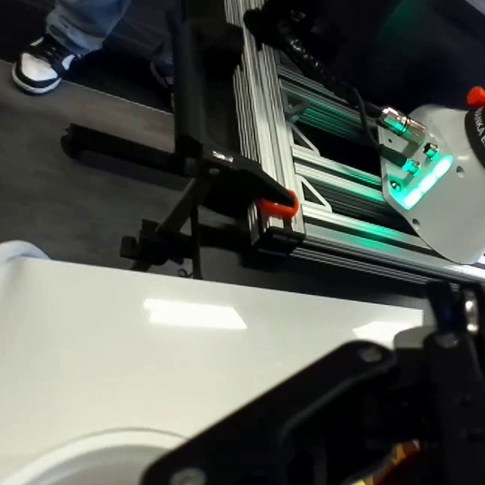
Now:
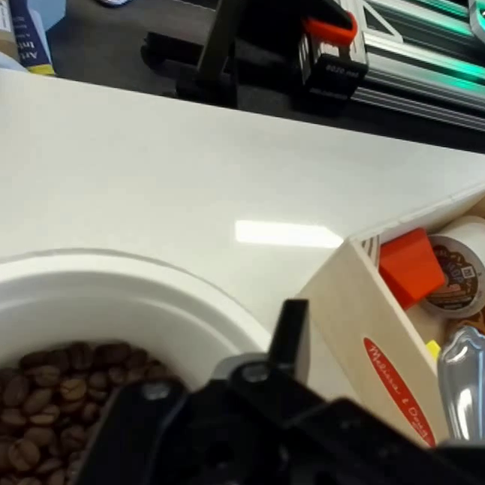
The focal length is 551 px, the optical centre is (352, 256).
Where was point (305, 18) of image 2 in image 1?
[258, 199]
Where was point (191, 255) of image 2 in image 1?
[174, 411]
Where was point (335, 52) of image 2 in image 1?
[280, 224]
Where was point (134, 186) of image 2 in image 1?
[130, 354]
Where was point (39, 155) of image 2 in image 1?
[57, 333]
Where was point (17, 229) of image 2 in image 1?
[43, 398]
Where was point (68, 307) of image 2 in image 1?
[105, 474]
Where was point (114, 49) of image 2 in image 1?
[34, 137]
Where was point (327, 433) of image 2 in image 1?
on the gripper
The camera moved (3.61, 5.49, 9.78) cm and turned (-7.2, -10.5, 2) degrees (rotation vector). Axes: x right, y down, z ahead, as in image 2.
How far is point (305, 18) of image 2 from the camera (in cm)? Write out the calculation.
Same point in image 1: (258, 199)
Lens distortion: small
Without the rotation = (258, 199) rotated by (7.2, 10.5, -2) degrees = (356, 131)
Shift in y = 131 - 18 = 113 px
Pixels from centre = 131 - 256 = -125 px
Depth = (focal length × move down - pixels from centre × move ahead) / shift = (551 × 5.49 - (-125) × 9.78) / 113 = (3024.99 - (-1222.5)) / 113 = 4247.49 / 113 = 37.6 cm
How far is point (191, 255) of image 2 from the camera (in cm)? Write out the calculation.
Same point in image 1: (174, 411)
Lens distortion: small
Without the rotation = (174, 411) rotated by (7.2, 10.5, -2) degrees = (288, 338)
Shift in x = 288 - 191 = 97 px
Pixels from centre = 288 - 352 = -64 px
Depth = (focal length × move right - pixels from centre × move ahead) / shift = (551 × 3.61 - (-64) × 9.78) / 97 = (1989.11 - (-625.92)) / 97 = 2615.03 / 97 = 27.0 cm
